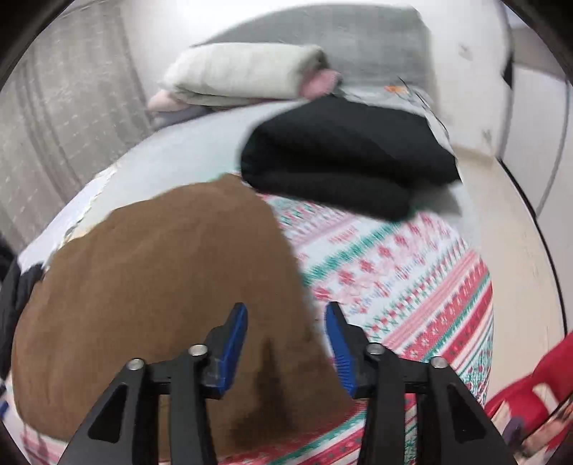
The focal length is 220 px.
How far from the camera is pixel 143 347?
13.9 cm

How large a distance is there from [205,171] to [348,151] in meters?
0.348

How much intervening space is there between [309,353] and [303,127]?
25.9 centimetres

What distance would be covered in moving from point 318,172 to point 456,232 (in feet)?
0.666

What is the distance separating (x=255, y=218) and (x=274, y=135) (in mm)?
135

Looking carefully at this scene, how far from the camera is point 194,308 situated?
16.2 centimetres

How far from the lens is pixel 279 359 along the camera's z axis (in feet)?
0.419

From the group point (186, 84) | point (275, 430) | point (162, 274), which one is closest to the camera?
point (275, 430)

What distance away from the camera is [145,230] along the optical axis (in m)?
0.238

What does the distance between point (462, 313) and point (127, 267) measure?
345 millimetres

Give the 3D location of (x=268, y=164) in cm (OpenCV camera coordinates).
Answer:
(-3.0, -12.9, 31.2)

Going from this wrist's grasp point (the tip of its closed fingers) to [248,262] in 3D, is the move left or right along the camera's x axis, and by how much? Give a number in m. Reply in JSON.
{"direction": "left", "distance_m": 0.035}

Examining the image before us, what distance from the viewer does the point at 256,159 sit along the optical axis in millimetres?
314

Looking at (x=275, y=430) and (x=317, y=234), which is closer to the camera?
(x=275, y=430)

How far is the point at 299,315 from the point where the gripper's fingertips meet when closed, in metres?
0.019

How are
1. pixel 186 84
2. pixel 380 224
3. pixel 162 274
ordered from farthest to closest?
pixel 186 84, pixel 380 224, pixel 162 274

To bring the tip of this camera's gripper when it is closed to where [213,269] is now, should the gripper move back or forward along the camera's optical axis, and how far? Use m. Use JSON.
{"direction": "forward", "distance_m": 0.053}

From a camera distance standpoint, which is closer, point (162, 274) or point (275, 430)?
point (275, 430)

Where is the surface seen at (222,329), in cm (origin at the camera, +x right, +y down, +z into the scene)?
(-2.9, 3.4, 9.0)

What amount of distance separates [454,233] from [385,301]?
0.148m

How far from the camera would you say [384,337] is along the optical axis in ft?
0.535

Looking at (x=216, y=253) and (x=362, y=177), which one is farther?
(x=362, y=177)

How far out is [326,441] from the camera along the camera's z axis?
0.379ft

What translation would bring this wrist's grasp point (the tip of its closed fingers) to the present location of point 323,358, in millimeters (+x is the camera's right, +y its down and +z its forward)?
(21, 32, 1)

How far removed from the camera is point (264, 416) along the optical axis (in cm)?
11.1

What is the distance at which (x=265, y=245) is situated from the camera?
19.2 centimetres

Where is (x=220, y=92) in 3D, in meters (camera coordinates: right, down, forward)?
(-0.374, -0.868, 0.940)
